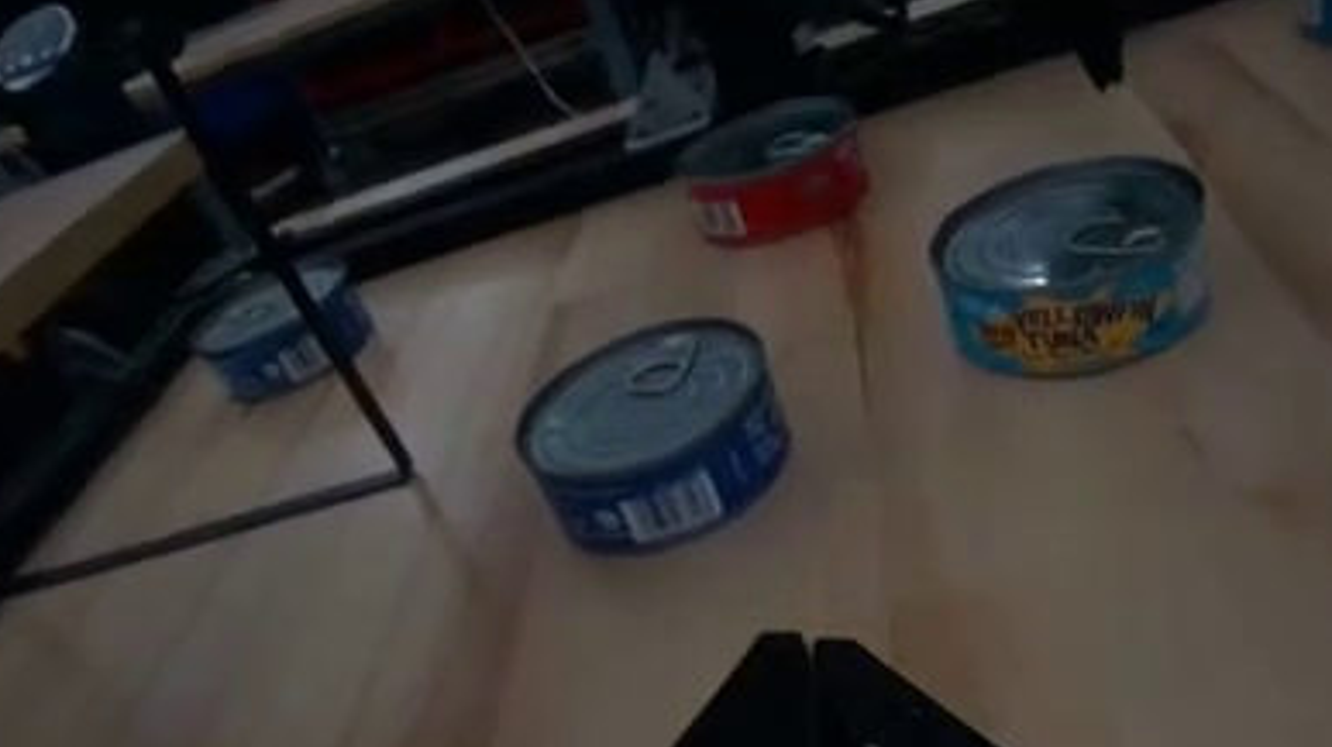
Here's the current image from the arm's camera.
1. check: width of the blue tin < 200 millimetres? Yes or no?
Yes.
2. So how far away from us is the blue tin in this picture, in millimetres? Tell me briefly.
It's about 335 millimetres away.
